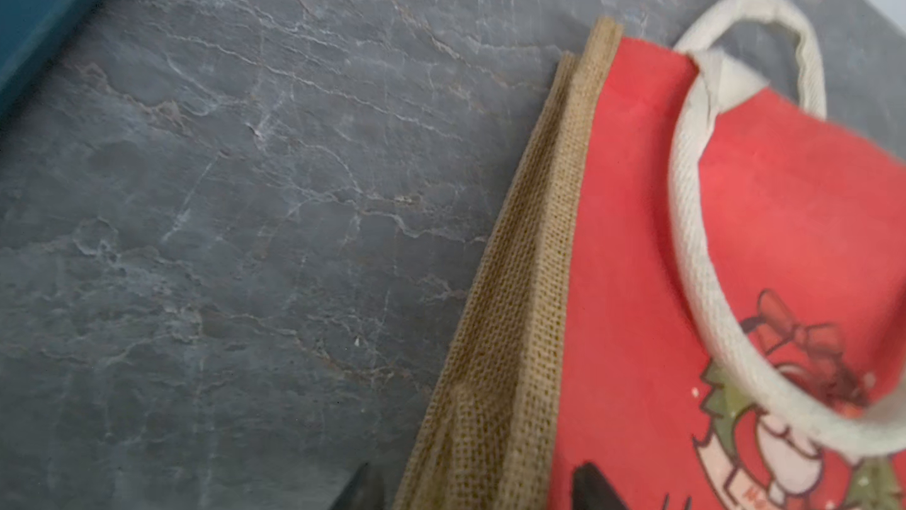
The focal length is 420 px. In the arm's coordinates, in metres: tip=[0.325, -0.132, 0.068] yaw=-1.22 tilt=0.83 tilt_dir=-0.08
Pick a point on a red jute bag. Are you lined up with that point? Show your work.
Red jute bag: at (818, 408)
Where the gripper would land if lowered vertically: (407, 432)
Offset right in the image ≈ 0.150 m
Offset up in the image ≈ 0.005 m
Image right, in the arm's axes = (cos(yaw), sin(yaw)) = (cos(-1.22), sin(-1.22)) = (0.344, -0.939)
Image up, in the arm's axes = (-sin(yaw), cos(yaw)) = (0.939, 0.344)
Move = offset right * image right + offset up * image up = 0.150 * (0.344, -0.939) + 0.005 * (0.939, 0.344) = (0.056, -0.139) m
Target = tip + move = (0.325, -0.132) + (0.056, -0.139) = (0.381, -0.271) m
Length of the move = sqrt(0.056^2 + (-0.139)^2) = 0.150 m
Lined up (within 0.02 m)? 0.150 >= 0.02, so no
